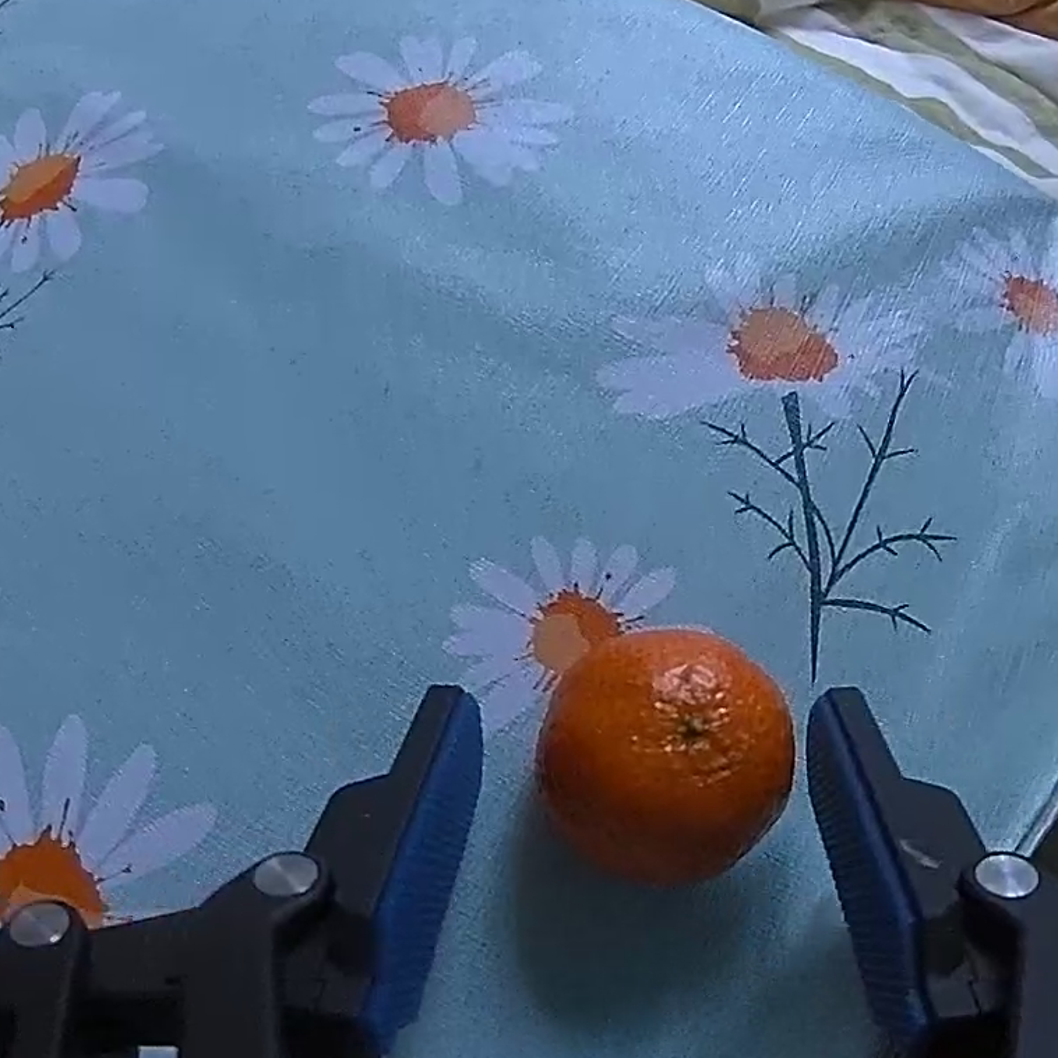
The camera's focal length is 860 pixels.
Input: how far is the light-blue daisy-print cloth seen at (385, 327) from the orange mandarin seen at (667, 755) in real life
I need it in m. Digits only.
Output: 0.097
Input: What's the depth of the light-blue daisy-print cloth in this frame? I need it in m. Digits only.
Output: 0.155
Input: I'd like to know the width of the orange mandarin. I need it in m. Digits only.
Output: 0.034
